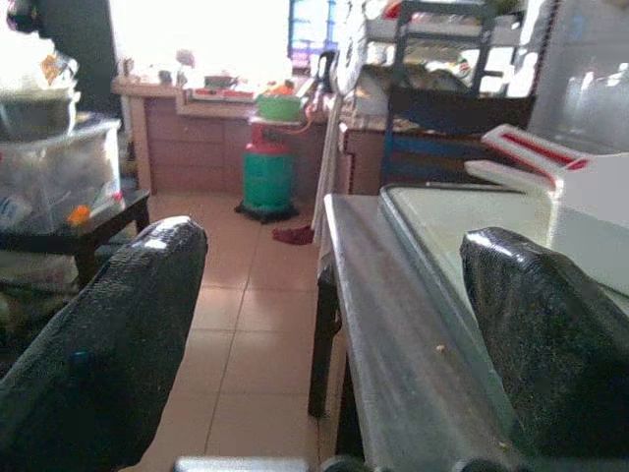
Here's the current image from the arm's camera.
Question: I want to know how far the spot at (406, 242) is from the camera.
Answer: 360 mm

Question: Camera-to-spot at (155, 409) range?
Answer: 72 mm

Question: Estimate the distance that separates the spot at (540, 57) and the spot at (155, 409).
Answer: 1394 mm

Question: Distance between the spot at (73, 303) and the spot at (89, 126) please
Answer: 1241 mm

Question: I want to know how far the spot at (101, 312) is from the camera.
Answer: 62 mm

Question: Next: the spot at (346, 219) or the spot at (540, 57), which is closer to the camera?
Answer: the spot at (346, 219)

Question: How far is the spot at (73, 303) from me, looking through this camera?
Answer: 65 mm

